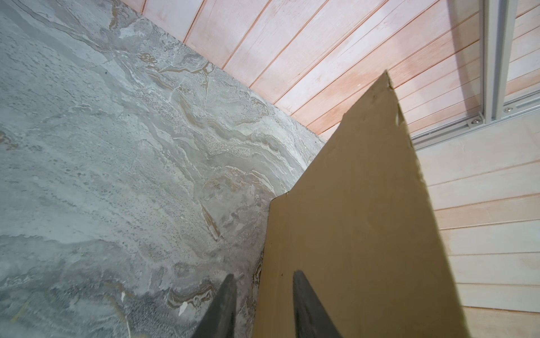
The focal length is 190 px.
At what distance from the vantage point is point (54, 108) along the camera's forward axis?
188mm

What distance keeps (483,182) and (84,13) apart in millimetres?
906

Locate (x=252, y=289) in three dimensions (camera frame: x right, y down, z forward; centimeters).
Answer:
(-1.7, 15.8, 28.0)

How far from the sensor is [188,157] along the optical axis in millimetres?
271

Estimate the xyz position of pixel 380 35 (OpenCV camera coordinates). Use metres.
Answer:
(0.217, -0.241, 0.352)

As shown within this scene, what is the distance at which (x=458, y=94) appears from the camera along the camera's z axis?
0.491m

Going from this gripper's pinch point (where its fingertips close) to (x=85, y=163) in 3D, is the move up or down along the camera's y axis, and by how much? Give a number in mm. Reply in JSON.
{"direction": "up", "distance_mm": 62}

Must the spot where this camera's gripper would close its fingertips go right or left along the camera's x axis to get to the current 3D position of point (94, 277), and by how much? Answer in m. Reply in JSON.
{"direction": "left", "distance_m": 0.154}

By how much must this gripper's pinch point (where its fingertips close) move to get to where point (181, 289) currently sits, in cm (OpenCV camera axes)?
(-9.4, 7.2, 12.3)

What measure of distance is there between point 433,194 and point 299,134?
1.567ft

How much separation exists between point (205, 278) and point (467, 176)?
2.451ft

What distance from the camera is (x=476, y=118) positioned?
538mm

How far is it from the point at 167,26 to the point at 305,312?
0.404m

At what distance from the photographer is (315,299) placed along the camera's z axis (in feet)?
0.241

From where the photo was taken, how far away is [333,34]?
34.3cm

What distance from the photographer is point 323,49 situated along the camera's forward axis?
366 mm

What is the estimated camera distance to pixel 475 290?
0.499 metres

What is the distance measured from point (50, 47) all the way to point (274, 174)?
0.338m

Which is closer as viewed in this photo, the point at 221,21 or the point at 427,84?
the point at 221,21

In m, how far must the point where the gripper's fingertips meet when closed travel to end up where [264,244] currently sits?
0.231

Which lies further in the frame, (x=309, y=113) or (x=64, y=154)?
(x=309, y=113)

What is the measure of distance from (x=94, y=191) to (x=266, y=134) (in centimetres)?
29.8

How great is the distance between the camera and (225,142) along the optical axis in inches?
12.79

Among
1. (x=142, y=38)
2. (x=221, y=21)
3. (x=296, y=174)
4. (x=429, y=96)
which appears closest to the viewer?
(x=142, y=38)

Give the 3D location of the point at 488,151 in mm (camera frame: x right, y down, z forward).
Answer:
(630, -61, 530)

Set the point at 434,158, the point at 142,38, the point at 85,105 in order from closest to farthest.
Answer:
the point at 85,105 → the point at 142,38 → the point at 434,158

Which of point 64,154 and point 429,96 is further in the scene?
point 429,96
